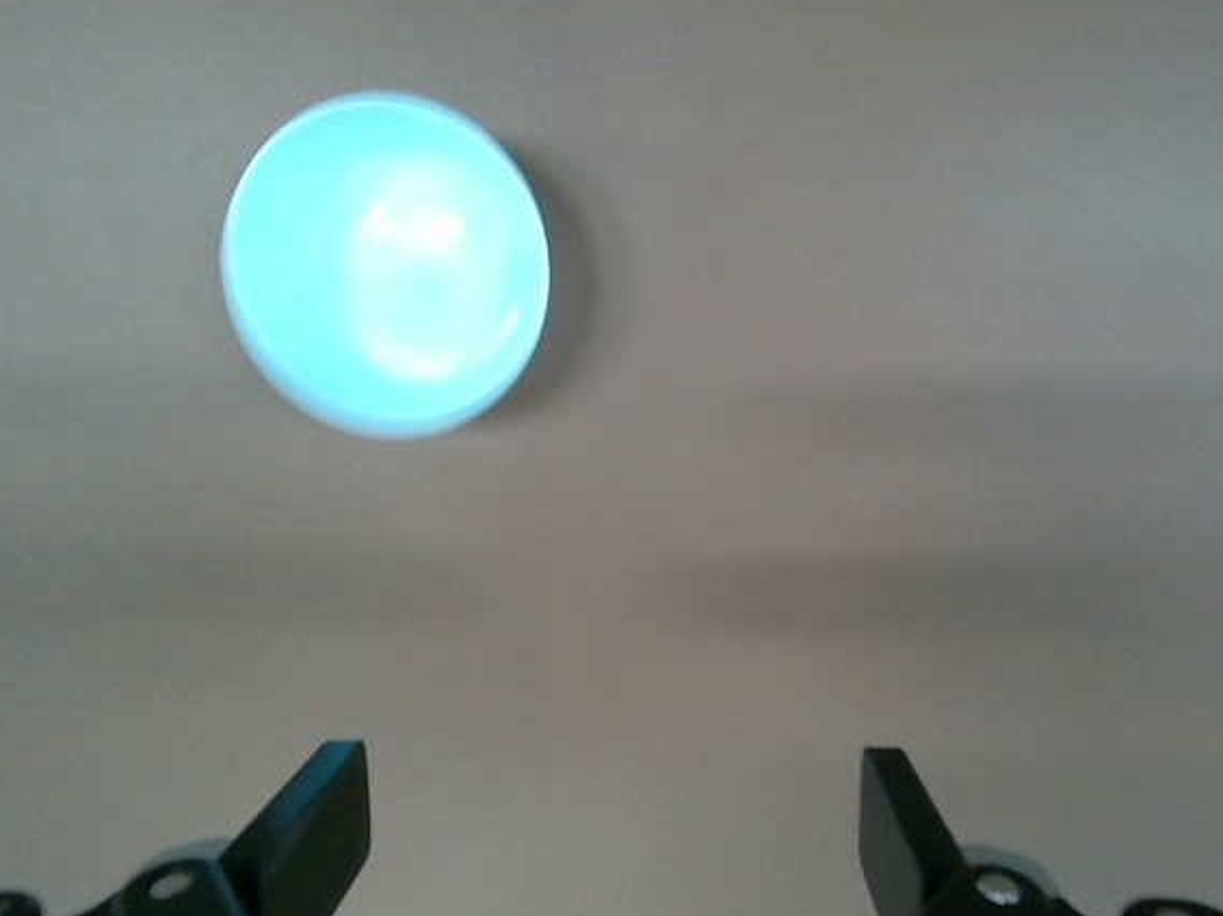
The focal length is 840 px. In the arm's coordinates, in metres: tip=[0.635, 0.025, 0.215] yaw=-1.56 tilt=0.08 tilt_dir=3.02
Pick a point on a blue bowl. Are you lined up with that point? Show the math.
Blue bowl: at (382, 239)
Spot straight below the gripper: (654, 505)
Offset right in the picture ≈ -0.110 m
Offset up in the picture ≈ 0.114 m
Picture right, in the arm's axes = (cos(yaw), sin(yaw)) = (cos(-1.56), sin(-1.56)) = (0.011, -1.000)
Picture up, in the arm's axes = (-sin(yaw), cos(yaw)) = (1.000, 0.011)
Move = offset right · picture right + offset up · picture up = -0.110 · (0.011, -1.000) + 0.114 · (1.000, 0.011) = (0.113, 0.111) m
Target = tip + move = (0.635, 0.025) + (0.113, 0.111) = (0.748, 0.136) m
Length of the move = √(0.113² + 0.111²) = 0.158 m
Lined up (within 0.02 m)? 0.158 ≥ 0.02, so no
